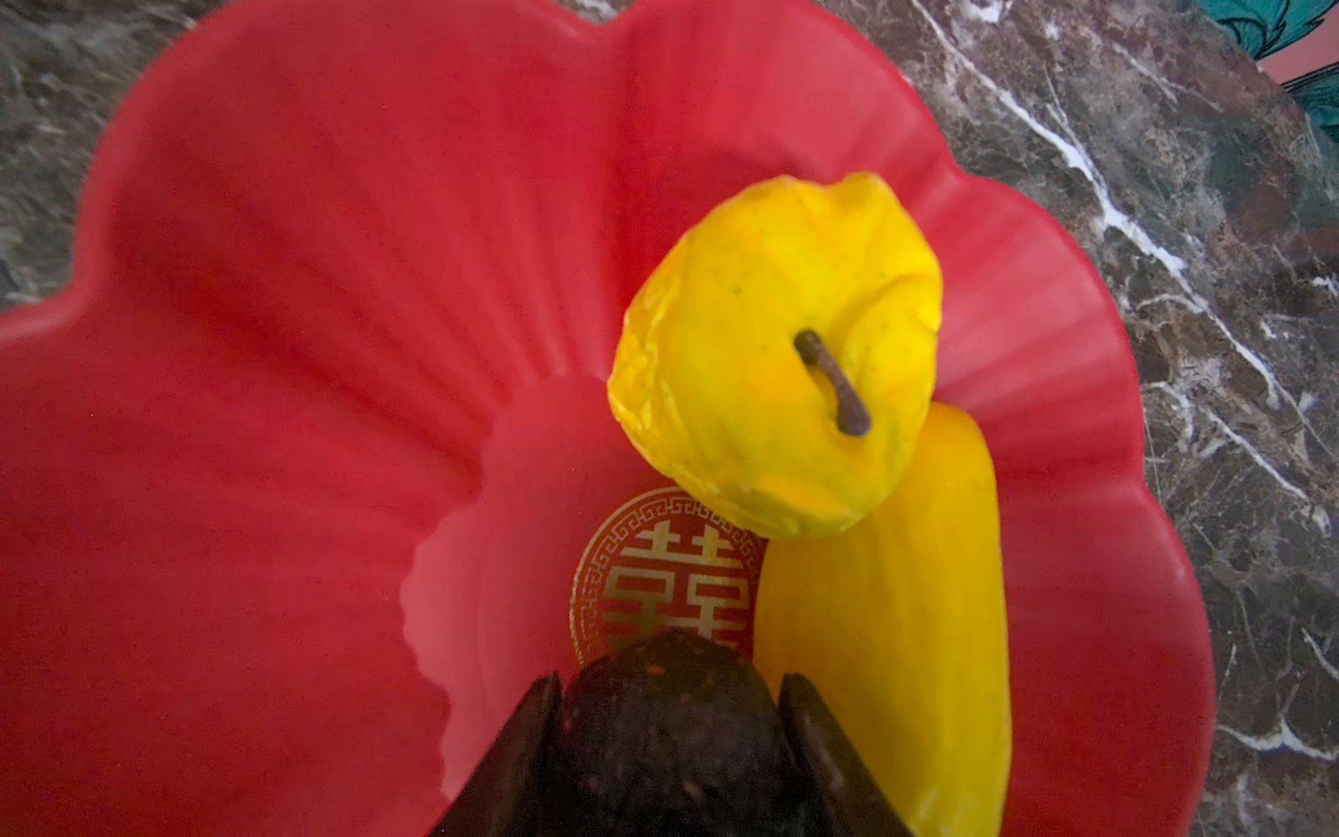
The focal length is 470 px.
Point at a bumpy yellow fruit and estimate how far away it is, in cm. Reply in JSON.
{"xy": [802, 257], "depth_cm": 7.9}
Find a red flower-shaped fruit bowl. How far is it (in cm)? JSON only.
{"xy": [318, 460], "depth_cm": 9.2}
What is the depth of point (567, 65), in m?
0.087
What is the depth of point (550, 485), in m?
0.123
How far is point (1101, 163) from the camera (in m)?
0.209
